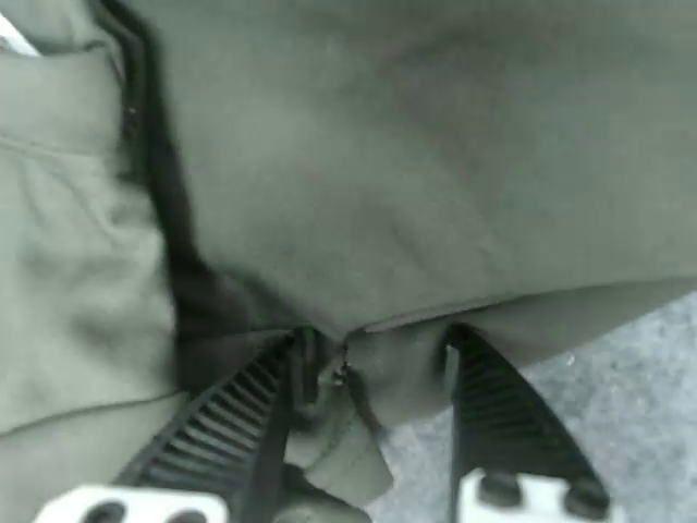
If I'm looking through this camera, how far away is the spot at pixel 359,240?
Answer:
The spot at pixel 359,240 appears at a camera distance of 150 mm.
If I'm looking through this camera, how far away is the spot at pixel 457,162?
Answer:
The spot at pixel 457,162 appears at a camera distance of 140 mm.
If I'm looking through this camera, how far away is the spot at pixel 135,120?
Answer:
The spot at pixel 135,120 appears at a camera distance of 135 mm.
